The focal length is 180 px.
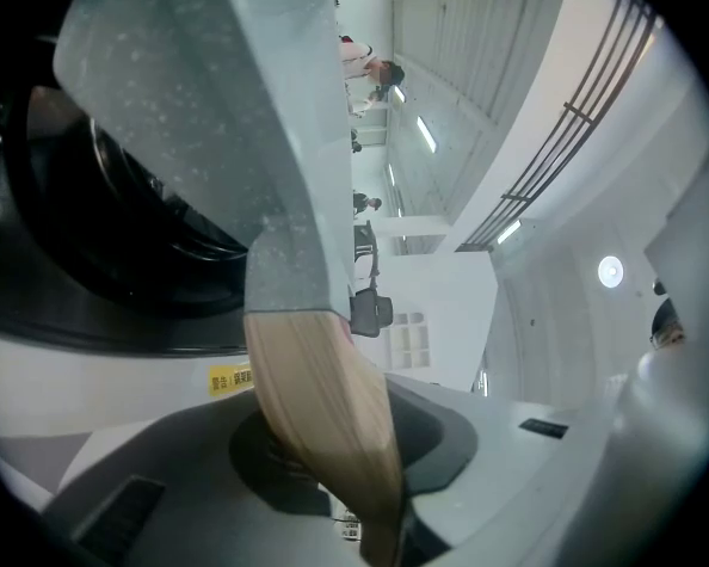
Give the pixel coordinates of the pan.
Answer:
(174, 109)

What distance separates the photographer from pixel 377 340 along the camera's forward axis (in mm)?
2950

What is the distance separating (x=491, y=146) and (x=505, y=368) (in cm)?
558.7

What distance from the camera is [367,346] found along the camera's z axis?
2.92 metres

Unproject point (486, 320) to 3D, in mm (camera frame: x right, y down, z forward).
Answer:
(2617, 740, 3086)

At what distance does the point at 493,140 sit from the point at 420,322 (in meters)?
2.78

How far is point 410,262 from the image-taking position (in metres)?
3.45

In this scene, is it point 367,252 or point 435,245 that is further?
point 435,245

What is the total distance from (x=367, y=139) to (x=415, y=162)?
6.748 ft

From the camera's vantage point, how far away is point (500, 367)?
14.039ft

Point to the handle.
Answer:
[322, 419]

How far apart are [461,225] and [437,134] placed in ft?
6.57

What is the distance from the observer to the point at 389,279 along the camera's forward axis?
332.1 centimetres

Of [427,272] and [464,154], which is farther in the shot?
[427,272]

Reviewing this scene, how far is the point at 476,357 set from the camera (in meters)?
2.88

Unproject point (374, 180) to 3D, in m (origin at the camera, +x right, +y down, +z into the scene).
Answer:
(0.639, -3.316, 5.319)

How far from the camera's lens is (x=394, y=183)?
5.22m

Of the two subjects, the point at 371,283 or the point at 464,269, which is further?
the point at 464,269

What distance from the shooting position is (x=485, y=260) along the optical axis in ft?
11.40
